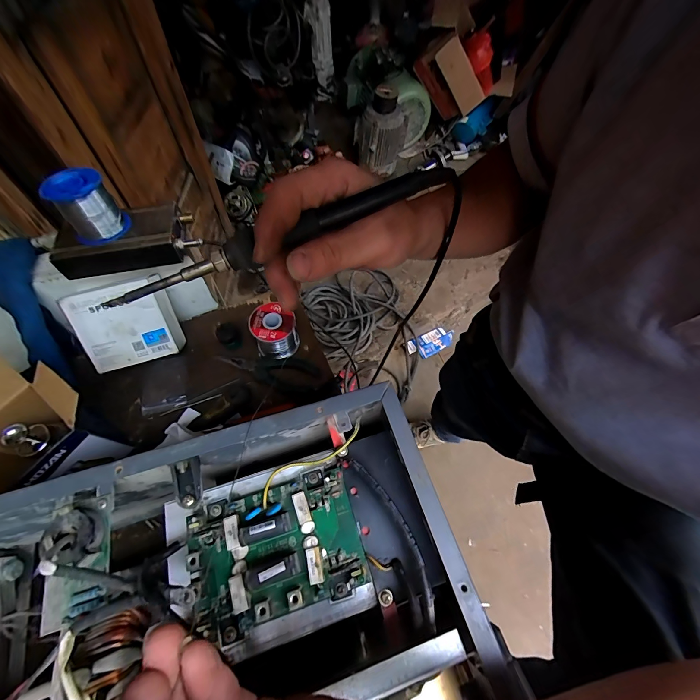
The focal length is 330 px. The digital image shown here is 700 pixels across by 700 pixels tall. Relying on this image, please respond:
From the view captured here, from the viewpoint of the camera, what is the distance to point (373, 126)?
1087 mm

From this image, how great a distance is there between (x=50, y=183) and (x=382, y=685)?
49.2 centimetres

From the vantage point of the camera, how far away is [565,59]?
240 mm

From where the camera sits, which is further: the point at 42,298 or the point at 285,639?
the point at 42,298

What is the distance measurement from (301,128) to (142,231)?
89.1 centimetres

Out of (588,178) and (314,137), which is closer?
(588,178)

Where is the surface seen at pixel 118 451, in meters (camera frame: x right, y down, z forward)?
(-0.270, 0.119, 0.381)

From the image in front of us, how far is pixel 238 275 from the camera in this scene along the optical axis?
1.183m

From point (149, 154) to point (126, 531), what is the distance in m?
0.638

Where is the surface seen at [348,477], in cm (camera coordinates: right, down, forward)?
(-0.1, 10.6, 27.3)

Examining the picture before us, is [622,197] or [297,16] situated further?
[297,16]

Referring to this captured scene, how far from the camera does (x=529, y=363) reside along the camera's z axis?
1.108 feet

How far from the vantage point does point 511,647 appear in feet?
3.035

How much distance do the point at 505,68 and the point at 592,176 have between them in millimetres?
1306

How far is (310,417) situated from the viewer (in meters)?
0.259

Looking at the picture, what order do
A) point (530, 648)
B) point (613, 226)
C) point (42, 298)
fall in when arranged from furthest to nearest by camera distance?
point (530, 648)
point (42, 298)
point (613, 226)

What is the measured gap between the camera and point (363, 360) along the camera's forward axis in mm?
1243

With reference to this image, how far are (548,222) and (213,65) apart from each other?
88.5cm

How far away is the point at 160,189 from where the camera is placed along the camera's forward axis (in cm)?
68.5

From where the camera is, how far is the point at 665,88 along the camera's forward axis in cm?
16.9

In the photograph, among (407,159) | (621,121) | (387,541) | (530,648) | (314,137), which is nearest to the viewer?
(621,121)

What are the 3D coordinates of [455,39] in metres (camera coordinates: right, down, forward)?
(0.319, -0.943, 0.993)

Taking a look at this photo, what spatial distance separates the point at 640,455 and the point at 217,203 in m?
1.067
